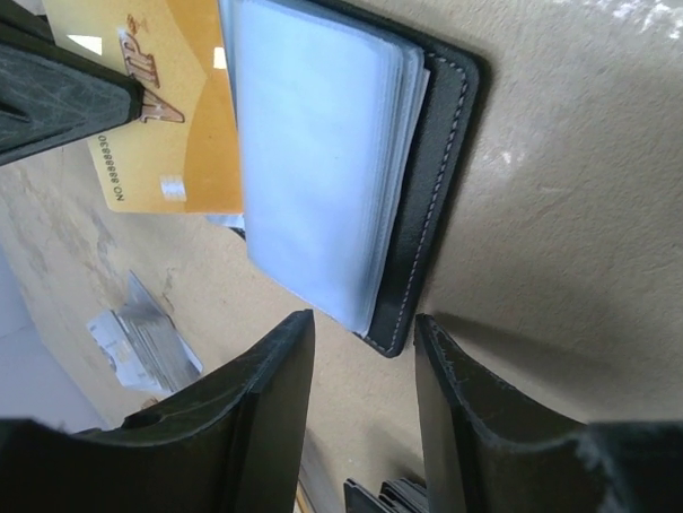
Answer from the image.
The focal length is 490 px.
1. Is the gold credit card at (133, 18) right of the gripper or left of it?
left
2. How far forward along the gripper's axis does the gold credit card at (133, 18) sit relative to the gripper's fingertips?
approx. 2.7 inches
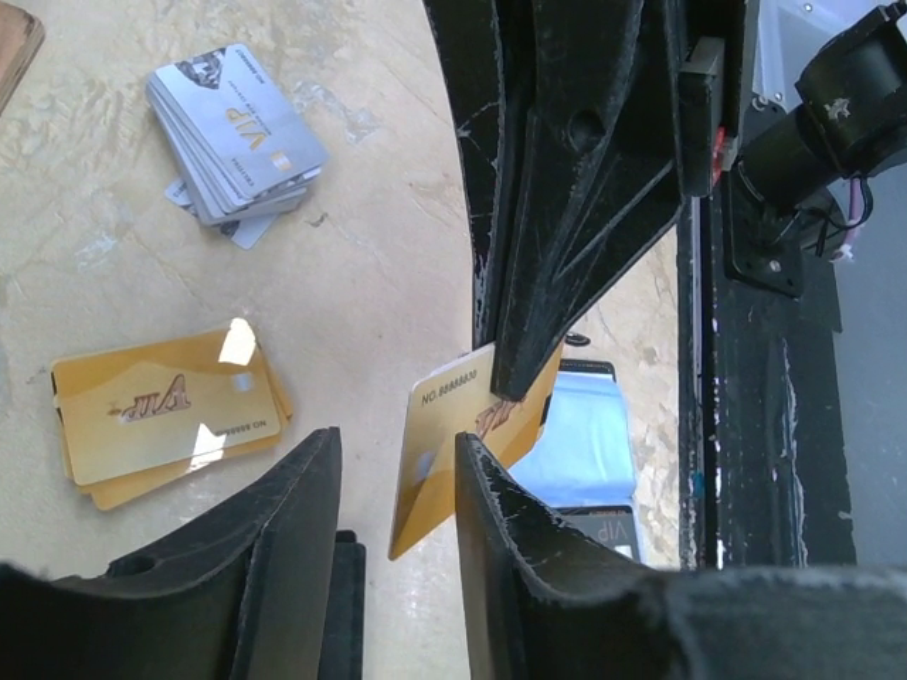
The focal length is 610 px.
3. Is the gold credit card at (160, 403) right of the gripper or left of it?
left
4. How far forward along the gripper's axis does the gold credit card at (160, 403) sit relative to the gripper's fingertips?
approx. 3.1 inches
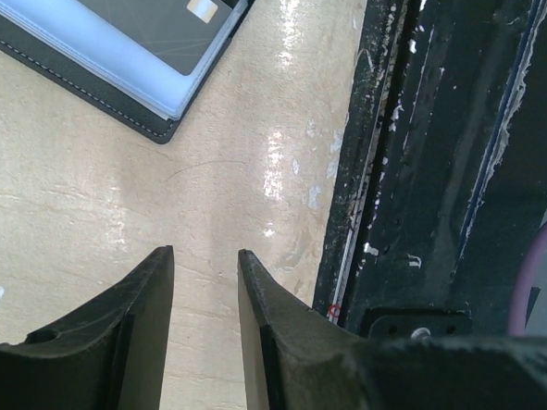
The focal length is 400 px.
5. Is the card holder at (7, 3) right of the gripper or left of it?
left
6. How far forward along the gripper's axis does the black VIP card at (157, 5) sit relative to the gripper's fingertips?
approx. 3.3 inches
